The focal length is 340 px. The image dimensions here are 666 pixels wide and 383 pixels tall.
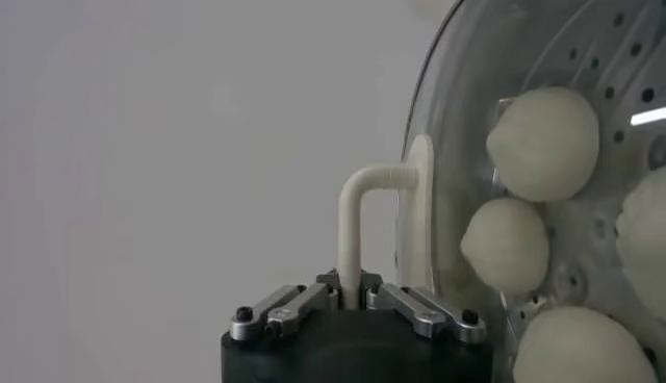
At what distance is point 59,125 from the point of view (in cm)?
50.3

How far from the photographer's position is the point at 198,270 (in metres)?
0.490

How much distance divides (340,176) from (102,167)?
352 millimetres

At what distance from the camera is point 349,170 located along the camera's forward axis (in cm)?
51.5

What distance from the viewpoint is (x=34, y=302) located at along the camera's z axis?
19.12 inches

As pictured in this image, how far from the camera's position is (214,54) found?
20.38 inches

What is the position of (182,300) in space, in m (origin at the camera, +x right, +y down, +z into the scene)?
(-0.215, 0.147, 0.487)

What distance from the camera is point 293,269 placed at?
1.627 feet

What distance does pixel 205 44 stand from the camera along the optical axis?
519 millimetres

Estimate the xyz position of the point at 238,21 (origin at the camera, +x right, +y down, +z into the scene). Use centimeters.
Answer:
(-14.4, -26.8, 52.2)

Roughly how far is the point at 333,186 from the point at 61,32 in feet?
1.539

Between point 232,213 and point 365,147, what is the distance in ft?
0.721

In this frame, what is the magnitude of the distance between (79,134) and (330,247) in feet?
1.334

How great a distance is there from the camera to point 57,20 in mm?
512

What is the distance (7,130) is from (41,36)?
14.8 centimetres

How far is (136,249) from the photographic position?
0.496 m

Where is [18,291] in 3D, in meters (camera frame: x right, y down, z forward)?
(-0.450, 0.135, 0.486)

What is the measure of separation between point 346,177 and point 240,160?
0.515 feet
